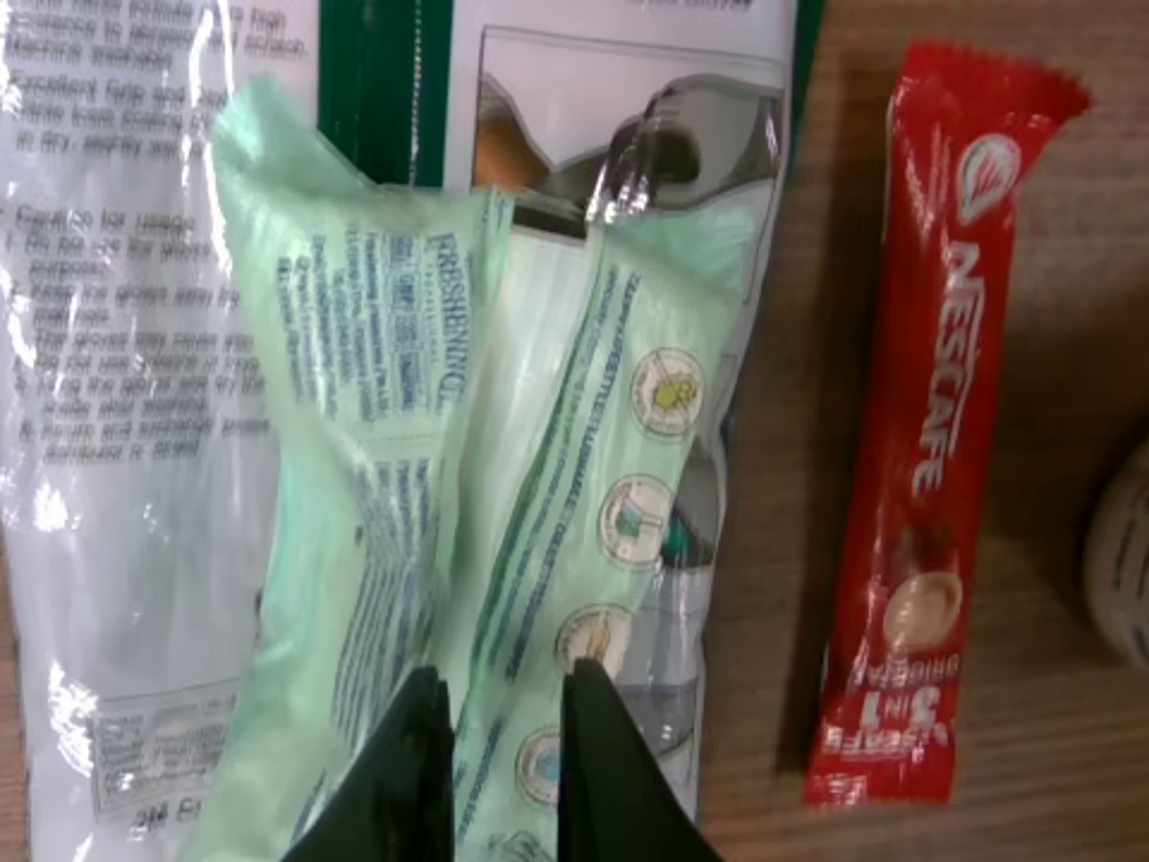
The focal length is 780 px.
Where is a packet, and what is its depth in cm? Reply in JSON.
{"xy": [982, 106], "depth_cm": 13.4}
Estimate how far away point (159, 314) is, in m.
0.13
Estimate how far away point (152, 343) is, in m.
0.13
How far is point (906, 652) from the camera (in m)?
0.16
